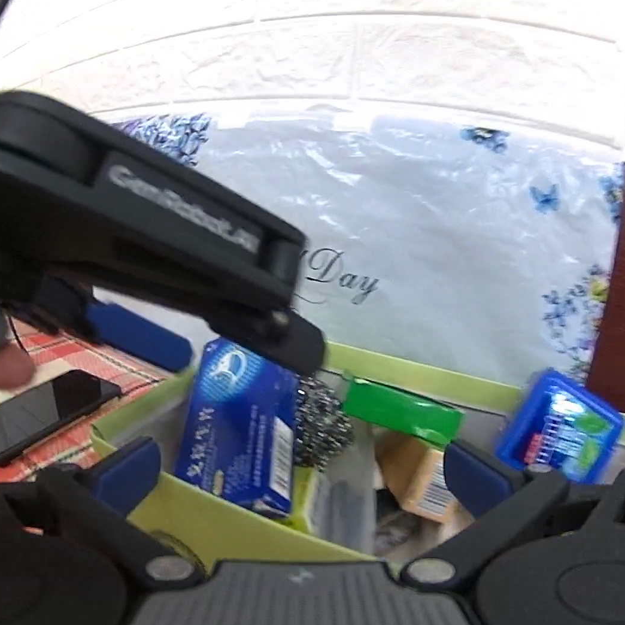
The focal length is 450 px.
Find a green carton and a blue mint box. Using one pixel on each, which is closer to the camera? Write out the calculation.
Green carton: at (401, 412), depth ≈ 25.0 cm
Blue mint box: at (563, 430), depth ≈ 21.8 cm
Comparison: 21.8 < 25.0
Closer: blue mint box
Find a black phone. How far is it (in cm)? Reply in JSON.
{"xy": [42, 412], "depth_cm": 35.0}
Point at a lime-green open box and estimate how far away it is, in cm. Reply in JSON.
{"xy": [418, 372], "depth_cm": 31.1}
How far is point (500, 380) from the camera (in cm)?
31.3
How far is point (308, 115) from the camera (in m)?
0.366
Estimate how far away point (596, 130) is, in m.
0.252
